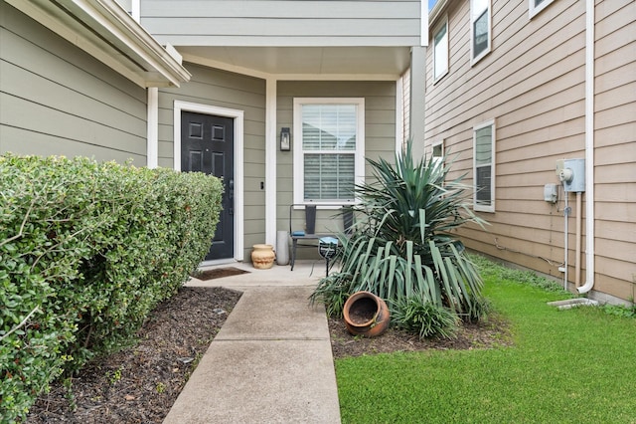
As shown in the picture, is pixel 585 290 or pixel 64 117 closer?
pixel 64 117

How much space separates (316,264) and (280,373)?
132 inches

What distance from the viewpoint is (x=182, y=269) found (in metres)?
3.14

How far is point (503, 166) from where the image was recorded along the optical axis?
5961mm

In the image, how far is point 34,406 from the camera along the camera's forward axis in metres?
1.78

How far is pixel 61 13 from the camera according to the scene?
2801 millimetres

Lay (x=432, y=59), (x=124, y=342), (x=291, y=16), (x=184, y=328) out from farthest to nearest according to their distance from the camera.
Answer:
1. (x=432, y=59)
2. (x=291, y=16)
3. (x=184, y=328)
4. (x=124, y=342)

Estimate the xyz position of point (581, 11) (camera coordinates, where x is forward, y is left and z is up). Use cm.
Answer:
(418, -272, 207)

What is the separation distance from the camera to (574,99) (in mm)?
4301

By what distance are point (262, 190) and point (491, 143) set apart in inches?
143

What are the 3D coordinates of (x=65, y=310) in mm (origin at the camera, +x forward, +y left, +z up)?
(1630, 1019, -394)

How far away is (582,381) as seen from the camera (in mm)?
2156

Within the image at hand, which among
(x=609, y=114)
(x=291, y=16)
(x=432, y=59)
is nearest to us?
(x=609, y=114)

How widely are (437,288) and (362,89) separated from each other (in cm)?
353

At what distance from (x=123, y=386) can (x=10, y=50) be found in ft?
7.14

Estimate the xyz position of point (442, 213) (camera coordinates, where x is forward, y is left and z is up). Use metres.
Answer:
(3.32, -1.02, -0.01)

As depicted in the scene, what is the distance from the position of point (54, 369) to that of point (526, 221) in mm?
5375

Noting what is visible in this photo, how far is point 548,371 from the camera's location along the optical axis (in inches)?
89.2

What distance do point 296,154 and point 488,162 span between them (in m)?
3.11

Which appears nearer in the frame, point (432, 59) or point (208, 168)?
point (208, 168)

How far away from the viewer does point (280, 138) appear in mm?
5672

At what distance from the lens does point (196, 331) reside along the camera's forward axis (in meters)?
2.89

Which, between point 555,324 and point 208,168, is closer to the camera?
point 555,324
